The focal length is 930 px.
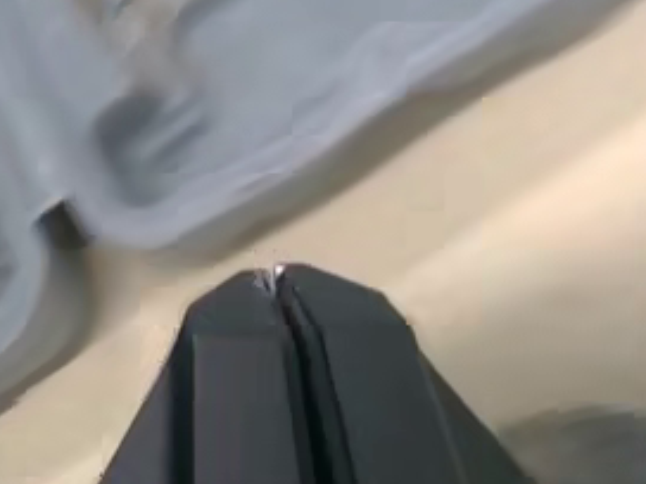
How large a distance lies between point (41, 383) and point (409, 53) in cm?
9.0

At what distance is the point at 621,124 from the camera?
16.2 cm

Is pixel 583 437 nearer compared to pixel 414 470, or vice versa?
pixel 414 470

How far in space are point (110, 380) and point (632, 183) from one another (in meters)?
0.096

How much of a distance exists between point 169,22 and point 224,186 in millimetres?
47

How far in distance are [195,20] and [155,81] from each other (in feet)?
0.049

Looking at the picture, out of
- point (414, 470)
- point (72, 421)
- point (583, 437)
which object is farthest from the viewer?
point (72, 421)

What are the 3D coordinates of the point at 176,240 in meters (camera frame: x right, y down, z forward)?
(-0.024, 0.000, 0.153)

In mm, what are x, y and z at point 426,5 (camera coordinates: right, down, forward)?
(18, -42, 167)

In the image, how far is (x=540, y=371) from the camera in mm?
153

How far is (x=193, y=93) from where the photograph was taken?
17.5 cm

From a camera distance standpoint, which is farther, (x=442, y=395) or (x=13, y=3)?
(x=13, y=3)

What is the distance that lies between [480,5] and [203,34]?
2.05 inches

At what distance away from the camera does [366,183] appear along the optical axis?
0.169 m

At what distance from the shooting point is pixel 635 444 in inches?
5.40

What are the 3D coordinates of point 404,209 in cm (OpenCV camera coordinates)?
(1.4, -0.6, 16.7)

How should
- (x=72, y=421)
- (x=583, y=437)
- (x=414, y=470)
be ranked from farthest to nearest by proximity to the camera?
(x=72, y=421), (x=583, y=437), (x=414, y=470)

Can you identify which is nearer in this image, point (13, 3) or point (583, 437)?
point (583, 437)

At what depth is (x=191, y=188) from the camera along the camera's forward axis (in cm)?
15.5

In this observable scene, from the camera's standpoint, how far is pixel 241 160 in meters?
0.166

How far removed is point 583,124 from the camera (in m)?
0.164

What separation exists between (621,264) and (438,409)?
0.301 feet

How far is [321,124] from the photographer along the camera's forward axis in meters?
0.152
